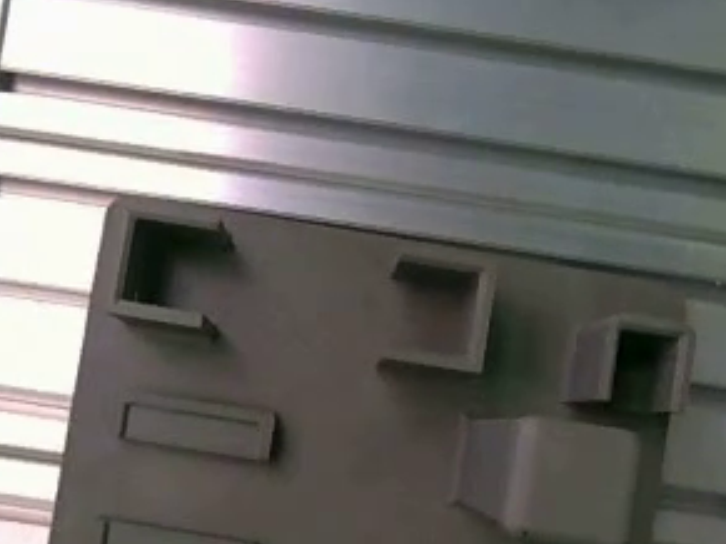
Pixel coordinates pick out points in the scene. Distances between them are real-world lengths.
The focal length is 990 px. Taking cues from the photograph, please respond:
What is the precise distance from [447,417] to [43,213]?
17.0 cm

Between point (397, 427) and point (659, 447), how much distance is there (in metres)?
0.098

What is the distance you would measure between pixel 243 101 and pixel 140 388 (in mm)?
115

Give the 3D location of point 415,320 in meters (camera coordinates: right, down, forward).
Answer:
(0.019, 0.018, 0.364)

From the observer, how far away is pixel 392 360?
33.5cm

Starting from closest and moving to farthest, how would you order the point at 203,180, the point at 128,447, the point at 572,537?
the point at 572,537 < the point at 128,447 < the point at 203,180

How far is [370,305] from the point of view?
365 millimetres

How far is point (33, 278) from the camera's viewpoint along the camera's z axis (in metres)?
0.367

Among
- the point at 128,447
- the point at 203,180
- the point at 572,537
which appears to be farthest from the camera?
the point at 203,180

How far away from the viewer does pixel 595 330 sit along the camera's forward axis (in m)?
0.341

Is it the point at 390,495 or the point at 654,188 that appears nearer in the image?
the point at 390,495

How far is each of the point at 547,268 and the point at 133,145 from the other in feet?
0.531

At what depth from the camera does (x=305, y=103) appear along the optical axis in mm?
382

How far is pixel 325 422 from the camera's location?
358mm

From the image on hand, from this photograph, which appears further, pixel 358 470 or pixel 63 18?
pixel 63 18

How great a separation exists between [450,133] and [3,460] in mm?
208

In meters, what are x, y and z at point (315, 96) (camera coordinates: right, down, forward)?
(-0.018, -0.066, 0.383)

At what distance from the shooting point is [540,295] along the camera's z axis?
0.370m

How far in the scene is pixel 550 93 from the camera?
0.388 metres

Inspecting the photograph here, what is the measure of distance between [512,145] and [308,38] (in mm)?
88

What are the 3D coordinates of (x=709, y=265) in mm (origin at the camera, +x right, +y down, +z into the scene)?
(131, -2, 381)

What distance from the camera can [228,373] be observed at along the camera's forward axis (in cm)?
35.9
